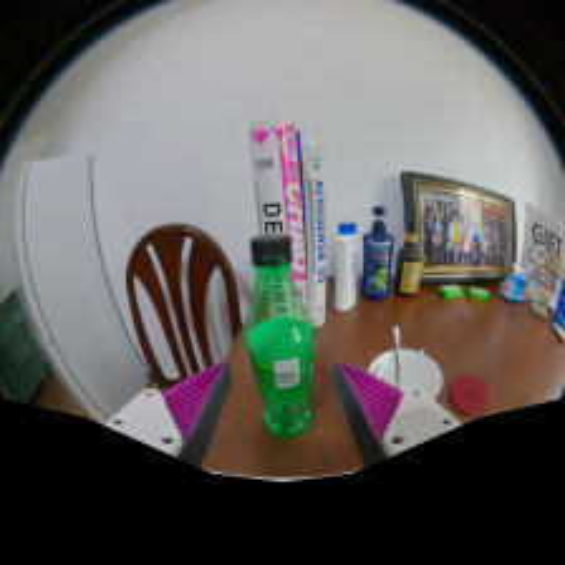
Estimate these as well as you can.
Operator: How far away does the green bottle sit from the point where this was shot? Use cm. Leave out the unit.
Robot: 16.4
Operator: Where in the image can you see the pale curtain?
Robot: Not in view
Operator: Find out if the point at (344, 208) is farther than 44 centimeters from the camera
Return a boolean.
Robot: True
